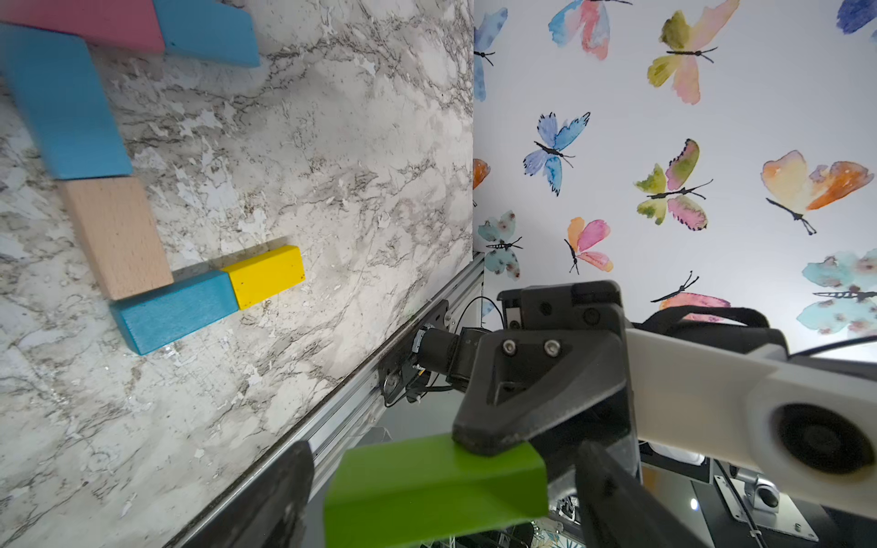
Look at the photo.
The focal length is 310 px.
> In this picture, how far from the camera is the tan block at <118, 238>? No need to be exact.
17 cm
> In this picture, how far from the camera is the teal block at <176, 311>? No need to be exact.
20 cm
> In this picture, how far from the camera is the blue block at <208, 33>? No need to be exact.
19 cm
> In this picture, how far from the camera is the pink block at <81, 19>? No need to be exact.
15 cm
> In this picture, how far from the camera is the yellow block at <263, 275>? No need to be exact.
25 cm
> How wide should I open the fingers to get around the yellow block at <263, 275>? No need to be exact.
3 cm
